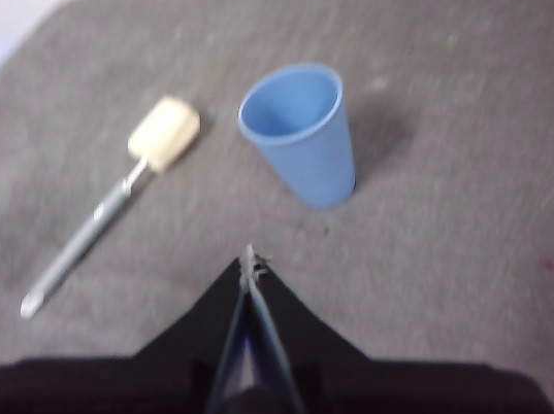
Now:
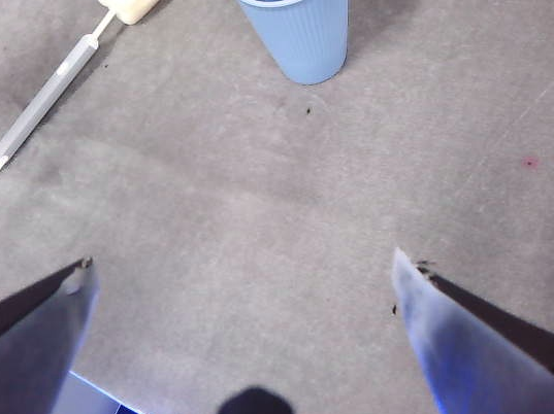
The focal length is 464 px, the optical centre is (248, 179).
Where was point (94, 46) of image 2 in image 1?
[127, 193]
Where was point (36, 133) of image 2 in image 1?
[72, 273]
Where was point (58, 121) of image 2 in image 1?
[92, 259]
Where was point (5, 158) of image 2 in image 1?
[41, 296]
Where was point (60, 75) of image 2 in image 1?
[96, 217]
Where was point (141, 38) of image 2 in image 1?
[170, 182]
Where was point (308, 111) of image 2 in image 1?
[326, 232]
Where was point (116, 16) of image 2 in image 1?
[147, 166]
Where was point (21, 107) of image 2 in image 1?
[59, 250]
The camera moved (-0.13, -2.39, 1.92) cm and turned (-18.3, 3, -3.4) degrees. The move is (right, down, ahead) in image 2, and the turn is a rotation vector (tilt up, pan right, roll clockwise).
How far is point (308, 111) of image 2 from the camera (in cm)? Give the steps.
In image 1: (326, 232)
Lens distortion: small
Without the rotation = (326, 232) rotated by (18.3, -3, 3.4) degrees = (303, 86)
Shift in y = 86 − 111 = -25 px
Pixels from centre = 86 − 179 = -93 px
Depth = (focal length × move down − pixels from centre × move ahead) ÷ shift = (464 × (-2.39) − (-93) × 1.92) ÷ (-25) = (-1108.96 − (-178.56)) ÷ (-25) = -930.4 ÷ (-25) = 37.2 cm
